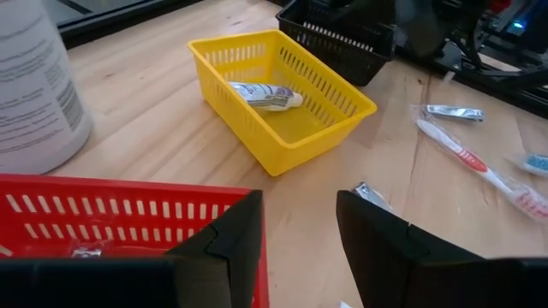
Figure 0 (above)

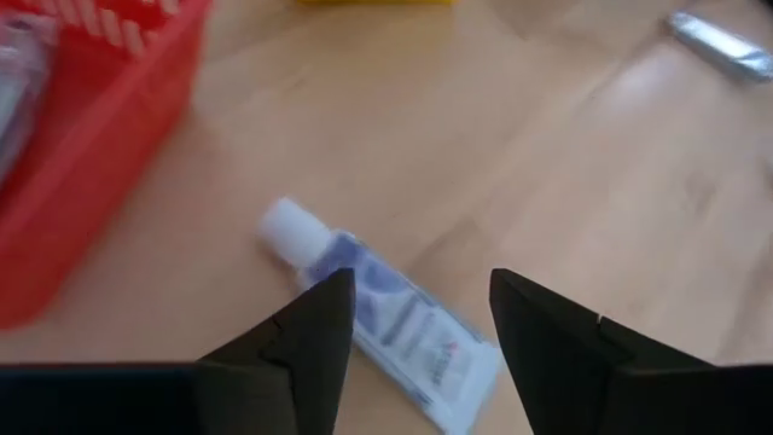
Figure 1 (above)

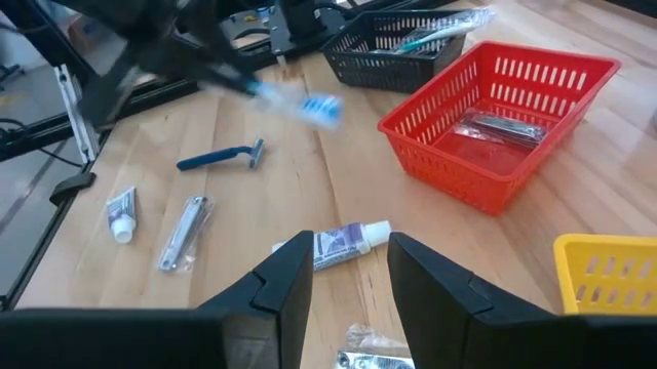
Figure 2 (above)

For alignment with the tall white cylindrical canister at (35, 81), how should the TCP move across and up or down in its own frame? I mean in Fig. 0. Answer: Left by 15.3 cm; up by 4.2 cm
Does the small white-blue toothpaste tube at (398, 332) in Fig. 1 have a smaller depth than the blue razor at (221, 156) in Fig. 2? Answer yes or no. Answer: Yes
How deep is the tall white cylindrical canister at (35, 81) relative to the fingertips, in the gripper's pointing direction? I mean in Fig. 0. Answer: About 7.1 cm
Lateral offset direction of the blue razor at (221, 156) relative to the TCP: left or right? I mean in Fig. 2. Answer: Left
